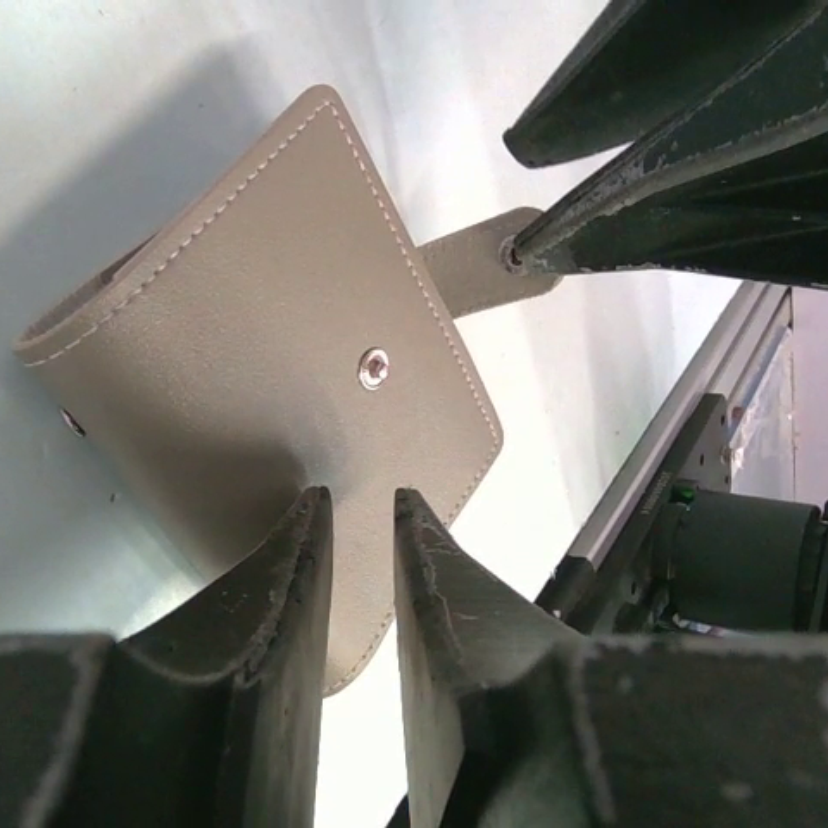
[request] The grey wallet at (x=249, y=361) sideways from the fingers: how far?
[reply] Left 2.0 centimetres.
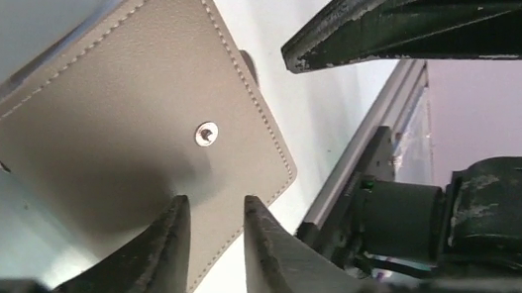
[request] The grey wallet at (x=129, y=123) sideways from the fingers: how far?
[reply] Left 2.6 centimetres.
